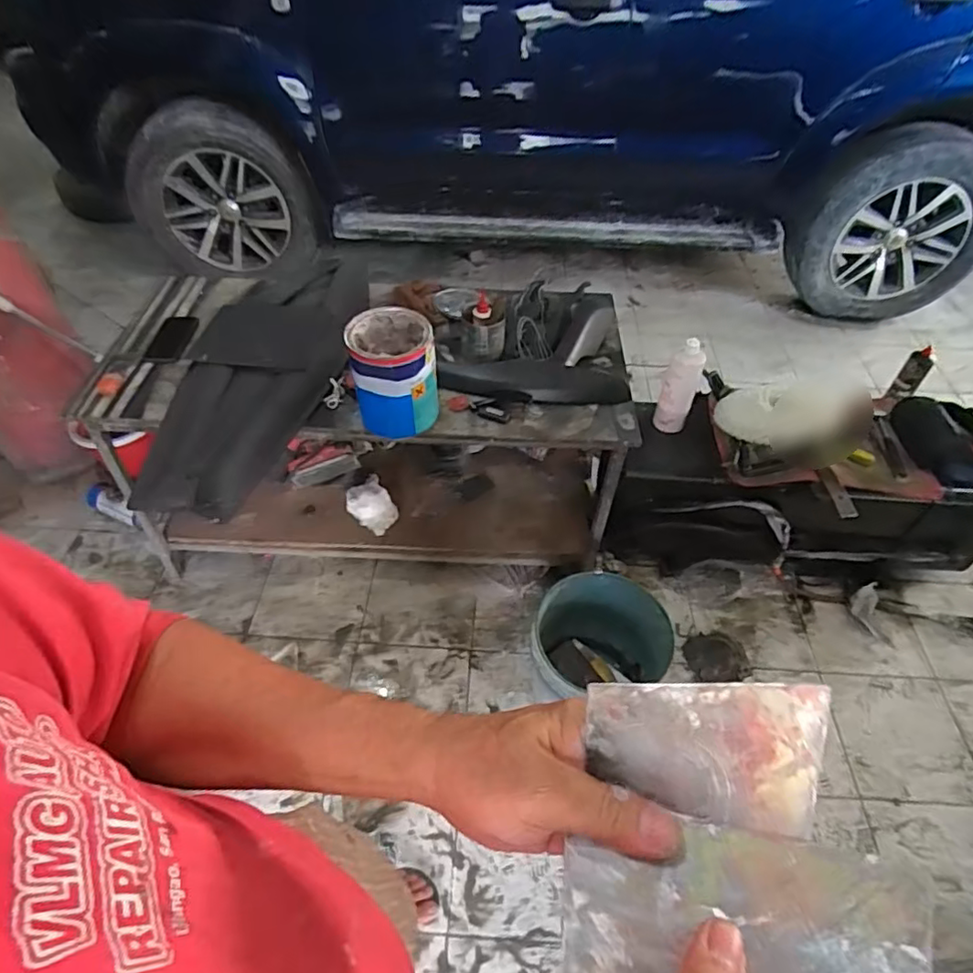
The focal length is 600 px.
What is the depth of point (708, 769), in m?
0.264
